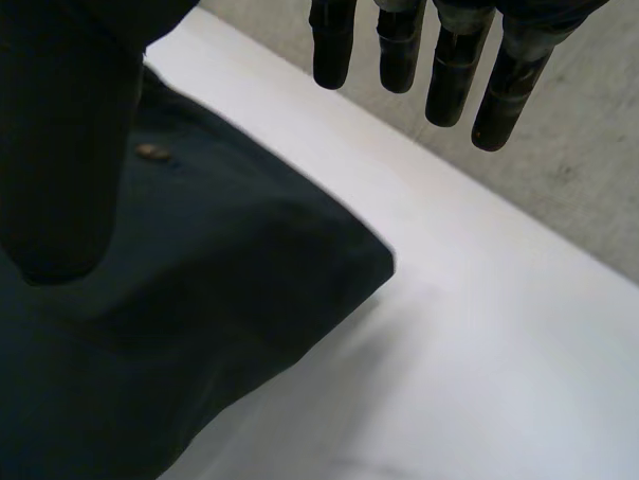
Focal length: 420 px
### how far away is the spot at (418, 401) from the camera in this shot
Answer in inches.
9.2 in

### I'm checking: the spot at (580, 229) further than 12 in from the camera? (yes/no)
yes

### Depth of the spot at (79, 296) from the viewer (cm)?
15.0 cm

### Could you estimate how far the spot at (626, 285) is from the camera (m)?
0.522 m

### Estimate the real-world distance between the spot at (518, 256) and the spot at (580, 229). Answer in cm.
18.1 cm

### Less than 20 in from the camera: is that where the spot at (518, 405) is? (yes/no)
yes

